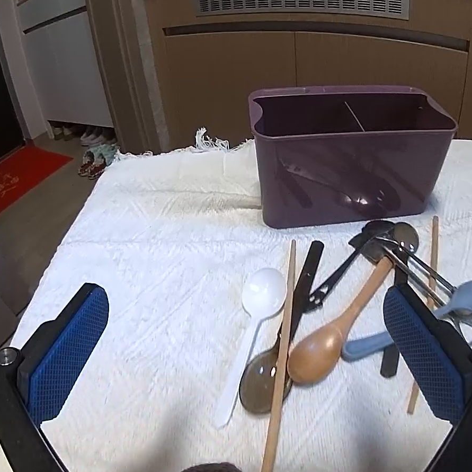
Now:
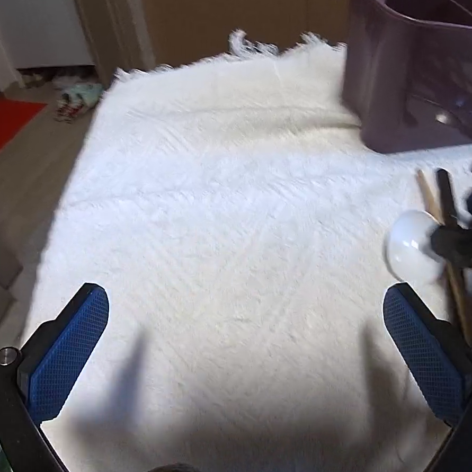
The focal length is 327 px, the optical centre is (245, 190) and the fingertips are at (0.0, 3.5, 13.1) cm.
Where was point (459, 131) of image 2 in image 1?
[353, 210]
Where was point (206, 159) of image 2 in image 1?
[154, 223]
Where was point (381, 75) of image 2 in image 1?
[261, 174]
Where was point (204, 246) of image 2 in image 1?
[136, 277]
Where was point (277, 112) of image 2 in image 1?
[206, 196]
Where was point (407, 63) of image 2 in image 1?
[277, 167]
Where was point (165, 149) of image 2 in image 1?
[131, 214]
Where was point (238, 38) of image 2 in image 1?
[201, 135]
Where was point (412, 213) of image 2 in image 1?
[267, 270]
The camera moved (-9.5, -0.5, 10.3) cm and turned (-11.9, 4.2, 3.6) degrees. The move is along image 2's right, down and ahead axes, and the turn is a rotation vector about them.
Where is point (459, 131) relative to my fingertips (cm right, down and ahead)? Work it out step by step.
In image 1: (353, 210)
Lens distortion: too large to triangulate
Depth by eye ≈ 21.0 cm
Right of the camera ≈ 16.5 cm
Down from the camera ≈ -4.6 cm
From the fingertips = (right, down, depth) - fingertips = (16.5, -4.6, 21.0) - (0.0, 3.5, 13.1) = (16.5, -8.1, 7.9) cm
Is that point where the fingertips would close? no
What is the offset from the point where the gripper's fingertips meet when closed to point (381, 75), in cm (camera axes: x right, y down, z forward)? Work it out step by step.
In image 1: (261, 174)
Lens distortion: too large to triangulate
Depth by eye ≈ 18.1 cm
Right of the camera ≈ 8.4 cm
Down from the camera ≈ -7.1 cm
From the fingertips = (right, down, depth) - fingertips = (8.4, -7.1, 18.1) - (0.0, 3.5, 13.1) = (8.4, -10.6, 5.0) cm
Is that point where the fingertips would close? no
